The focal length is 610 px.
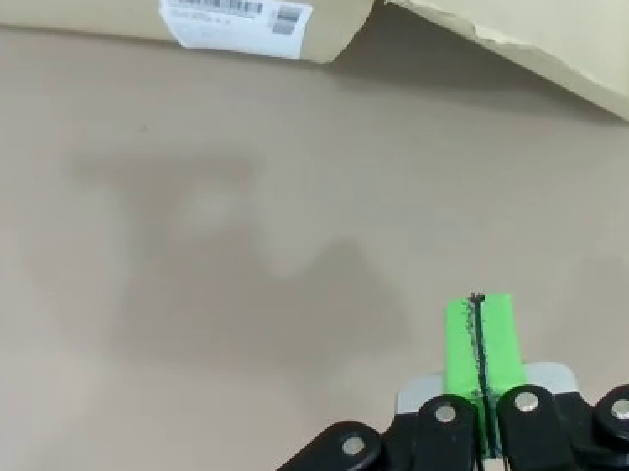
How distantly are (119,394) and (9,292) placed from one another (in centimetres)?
7.1

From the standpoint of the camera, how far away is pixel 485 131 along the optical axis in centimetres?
29.2

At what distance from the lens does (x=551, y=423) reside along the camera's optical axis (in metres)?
0.10

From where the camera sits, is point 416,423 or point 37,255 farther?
point 37,255

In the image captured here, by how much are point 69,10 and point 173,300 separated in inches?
5.35

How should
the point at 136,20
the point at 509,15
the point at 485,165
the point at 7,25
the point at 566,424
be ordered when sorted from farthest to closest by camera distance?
1. the point at 485,165
2. the point at 7,25
3. the point at 136,20
4. the point at 509,15
5. the point at 566,424

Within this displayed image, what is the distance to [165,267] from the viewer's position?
0.28 meters

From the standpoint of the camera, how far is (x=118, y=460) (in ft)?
0.92

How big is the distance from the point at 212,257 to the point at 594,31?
209mm

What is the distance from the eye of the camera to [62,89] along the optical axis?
0.861 feet

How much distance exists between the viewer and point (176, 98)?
270mm

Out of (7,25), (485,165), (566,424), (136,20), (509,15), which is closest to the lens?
(566,424)

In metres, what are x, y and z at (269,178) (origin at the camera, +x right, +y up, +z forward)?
(-0.021, 0.026, 0.279)

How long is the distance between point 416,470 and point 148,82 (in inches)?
8.82

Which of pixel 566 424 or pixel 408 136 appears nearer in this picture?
pixel 566 424

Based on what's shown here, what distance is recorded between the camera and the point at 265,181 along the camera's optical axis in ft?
0.92

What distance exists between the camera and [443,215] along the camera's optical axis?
0.29m

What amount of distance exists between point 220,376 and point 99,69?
15.3cm

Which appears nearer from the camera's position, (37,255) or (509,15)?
(509,15)

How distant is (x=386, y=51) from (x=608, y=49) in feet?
0.37

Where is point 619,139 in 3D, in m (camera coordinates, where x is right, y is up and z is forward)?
(0.168, 0.051, 0.304)

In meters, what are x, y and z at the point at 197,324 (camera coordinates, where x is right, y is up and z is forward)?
(-0.055, -0.042, 0.280)

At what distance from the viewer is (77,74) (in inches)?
10.34
